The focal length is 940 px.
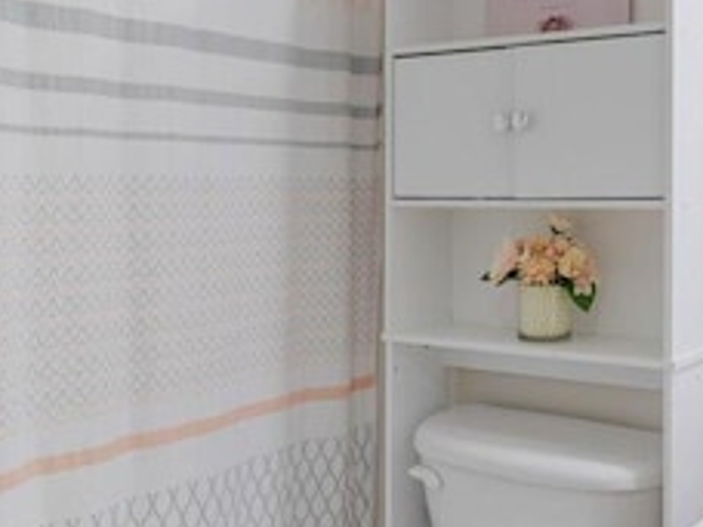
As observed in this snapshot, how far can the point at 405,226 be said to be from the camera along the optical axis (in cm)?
184

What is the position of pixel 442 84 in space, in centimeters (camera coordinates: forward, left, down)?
(170, -17, -32)

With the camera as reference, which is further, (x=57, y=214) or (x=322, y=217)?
(x=322, y=217)

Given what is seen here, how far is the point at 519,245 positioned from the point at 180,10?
2.31 feet

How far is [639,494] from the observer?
148cm

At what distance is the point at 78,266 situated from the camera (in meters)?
1.58

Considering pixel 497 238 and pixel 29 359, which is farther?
pixel 497 238

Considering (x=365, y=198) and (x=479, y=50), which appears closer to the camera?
(x=479, y=50)

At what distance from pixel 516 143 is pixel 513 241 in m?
0.21

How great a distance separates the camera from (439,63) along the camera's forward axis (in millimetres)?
1698

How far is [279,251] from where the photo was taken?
6.04 ft

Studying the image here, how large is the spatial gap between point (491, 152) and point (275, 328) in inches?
20.8

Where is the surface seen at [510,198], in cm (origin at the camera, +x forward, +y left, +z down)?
(161, -28, -11)

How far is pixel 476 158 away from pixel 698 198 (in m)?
0.40

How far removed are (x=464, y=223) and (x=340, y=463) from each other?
543mm

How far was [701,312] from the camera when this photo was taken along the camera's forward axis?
1.48 metres

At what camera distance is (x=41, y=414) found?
1.56m

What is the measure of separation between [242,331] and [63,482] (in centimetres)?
37

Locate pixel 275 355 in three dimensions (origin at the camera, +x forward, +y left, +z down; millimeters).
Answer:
(1851, 125, 166)

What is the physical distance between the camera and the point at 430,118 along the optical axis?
1.72 m

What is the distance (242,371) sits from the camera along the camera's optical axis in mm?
1804
